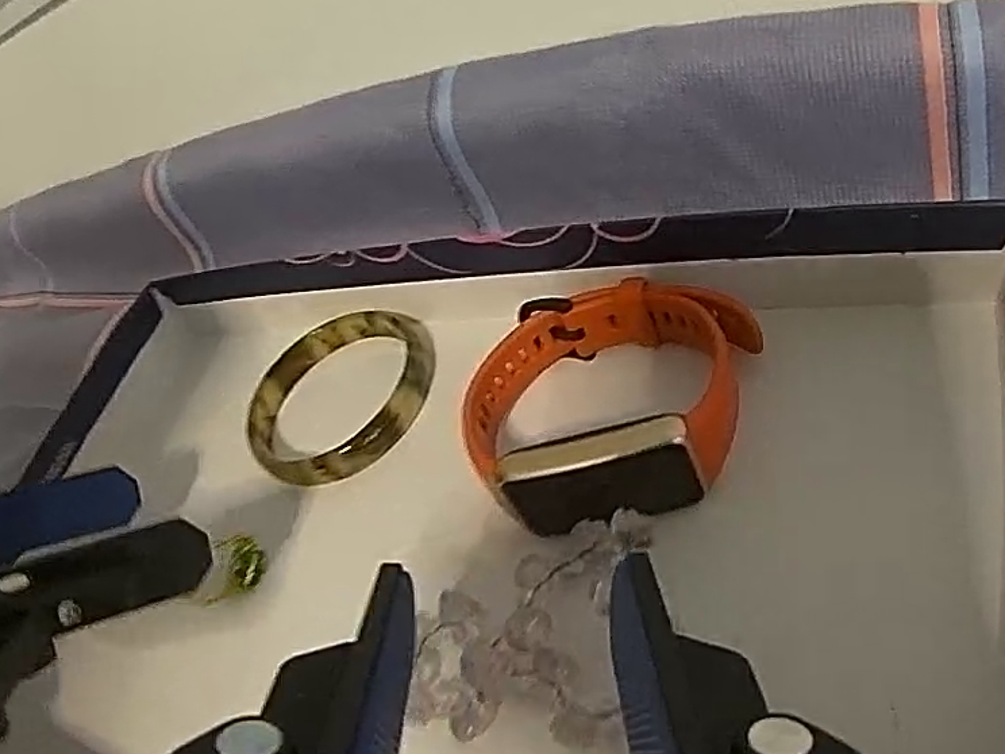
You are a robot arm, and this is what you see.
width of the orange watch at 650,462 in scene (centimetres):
6.7
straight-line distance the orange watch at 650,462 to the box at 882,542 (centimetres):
5.2
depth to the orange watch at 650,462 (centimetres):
16.8
